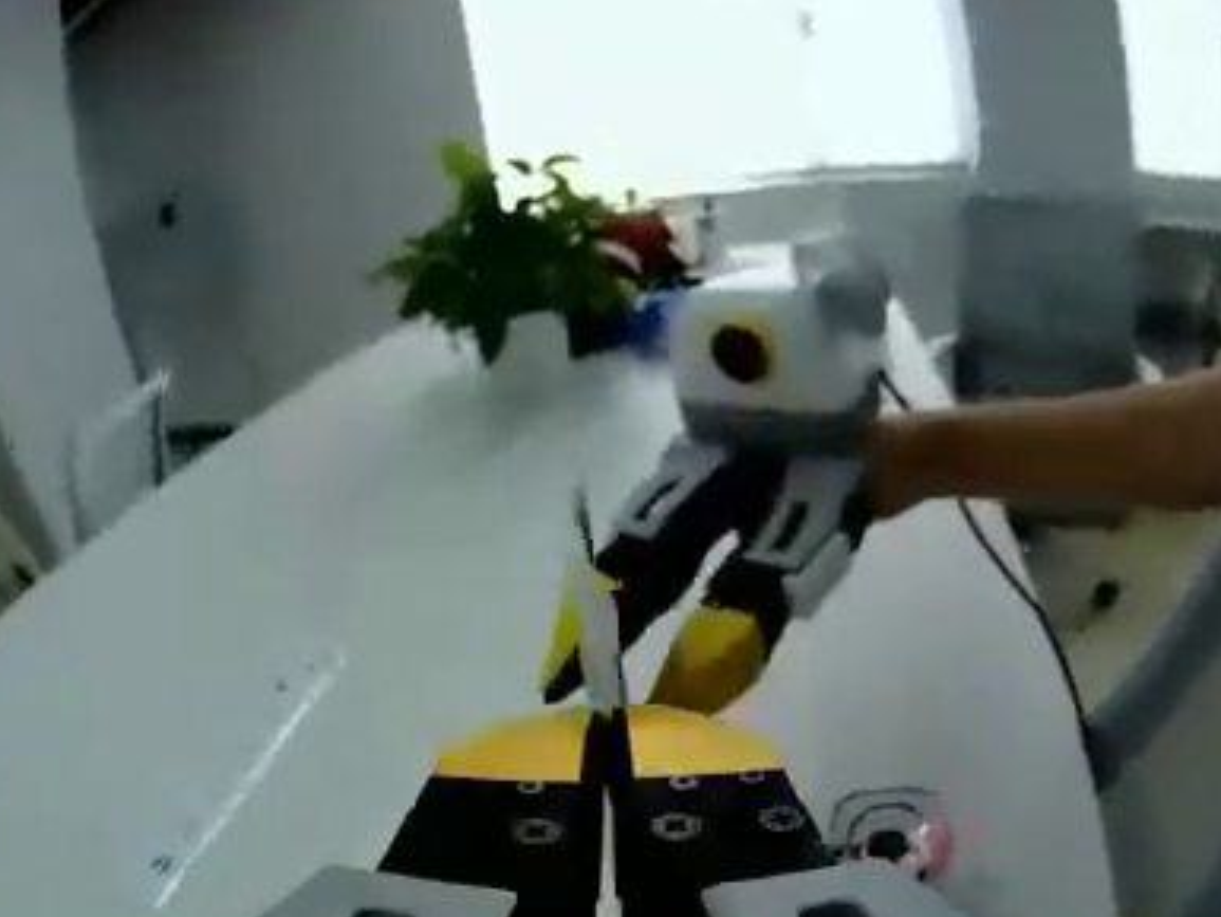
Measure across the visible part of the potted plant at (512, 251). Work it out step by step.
True span ≈ 31.2 cm
Edge pixels: (445, 217), (626, 309)
Span in pixels = √((626 − 445)² + (309 − 217)²) = 203 px
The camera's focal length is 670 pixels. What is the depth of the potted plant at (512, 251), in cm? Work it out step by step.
Depth = focal length × true span ÷ span in pixels = 670 × 31.2 ÷ 203 = 103.0 cm
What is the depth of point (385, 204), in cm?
239.8
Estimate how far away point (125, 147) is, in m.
2.435
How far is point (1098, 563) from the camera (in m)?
1.438
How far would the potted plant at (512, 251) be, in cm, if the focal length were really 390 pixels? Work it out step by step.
Depth = focal length × true span ÷ span in pixels = 390 × 31.2 ÷ 203 = 59.9 cm
